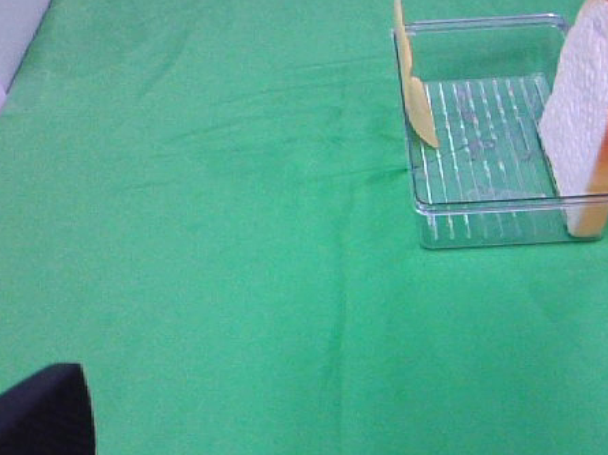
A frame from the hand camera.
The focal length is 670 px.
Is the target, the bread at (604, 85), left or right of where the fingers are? right
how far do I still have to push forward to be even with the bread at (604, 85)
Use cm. 27.4 centimetres
